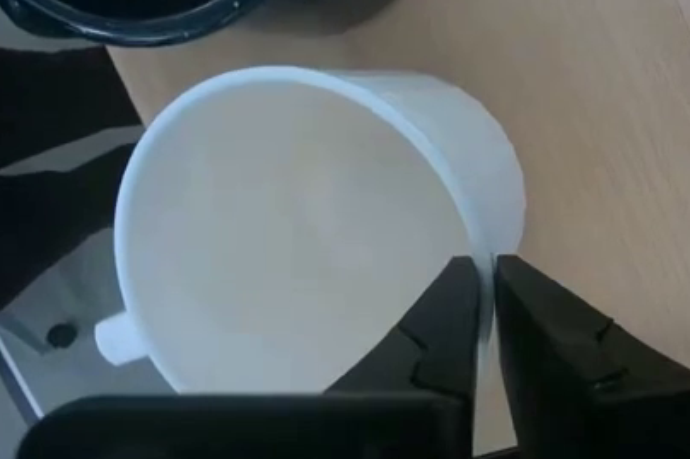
[request] Work out how much the end effector should move sideways and vertically to point at the white mug.
[reply] left: 1.5 inches, up: 0.2 inches
[request] Along the line the hand is pointing, how far ahead of the fingertips does the white mug lie?
[reply] 1.5 inches
